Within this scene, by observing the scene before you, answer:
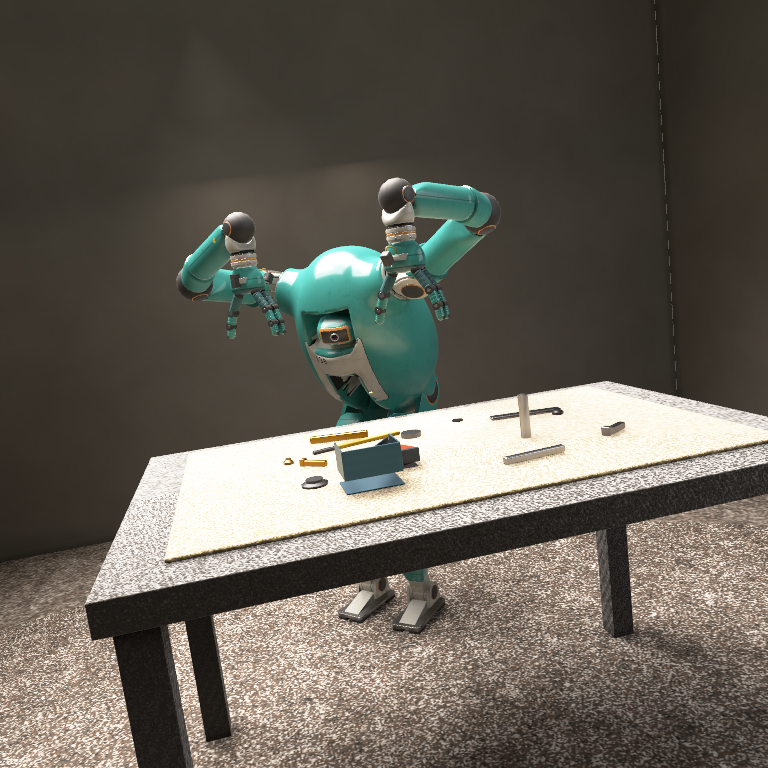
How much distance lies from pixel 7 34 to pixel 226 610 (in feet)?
9.646

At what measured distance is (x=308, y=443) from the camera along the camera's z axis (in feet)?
5.022

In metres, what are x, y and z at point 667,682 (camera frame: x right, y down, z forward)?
(0.690, 0.727, 1.668)

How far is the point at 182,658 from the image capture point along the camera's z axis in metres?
2.062

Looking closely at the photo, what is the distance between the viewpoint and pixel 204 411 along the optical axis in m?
3.205

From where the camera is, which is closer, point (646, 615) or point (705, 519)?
point (646, 615)

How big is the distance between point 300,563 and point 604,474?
1.643ft

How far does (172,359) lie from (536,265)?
1846 millimetres

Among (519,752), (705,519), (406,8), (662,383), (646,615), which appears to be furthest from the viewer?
(662,383)

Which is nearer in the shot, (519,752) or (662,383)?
(519,752)

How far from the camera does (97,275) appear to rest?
302.8 centimetres

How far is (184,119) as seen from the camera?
3.029 meters

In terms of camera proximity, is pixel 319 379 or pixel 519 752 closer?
pixel 519 752

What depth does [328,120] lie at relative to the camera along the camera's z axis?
124.73 inches

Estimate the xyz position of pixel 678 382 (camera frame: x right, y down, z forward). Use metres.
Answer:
(1.607, -0.008, 3.739)

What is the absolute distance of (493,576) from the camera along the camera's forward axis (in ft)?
7.700

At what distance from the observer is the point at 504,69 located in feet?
10.908

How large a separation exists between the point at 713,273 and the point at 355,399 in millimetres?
2173

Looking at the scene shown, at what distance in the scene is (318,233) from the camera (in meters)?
3.222

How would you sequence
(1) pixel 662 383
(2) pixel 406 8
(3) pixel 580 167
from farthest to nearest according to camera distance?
(1) pixel 662 383 > (3) pixel 580 167 > (2) pixel 406 8

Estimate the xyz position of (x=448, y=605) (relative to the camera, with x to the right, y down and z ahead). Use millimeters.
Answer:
(206, 706, 2184)

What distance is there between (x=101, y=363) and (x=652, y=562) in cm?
240.6

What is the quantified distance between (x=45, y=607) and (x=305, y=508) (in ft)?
6.413
